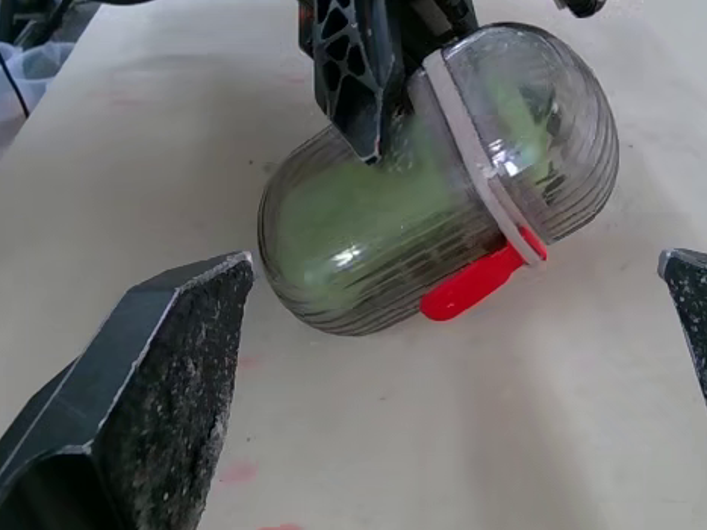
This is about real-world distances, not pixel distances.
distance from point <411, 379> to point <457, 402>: 16 mm
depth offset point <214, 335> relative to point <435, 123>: -71 mm
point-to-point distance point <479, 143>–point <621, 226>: 102 mm
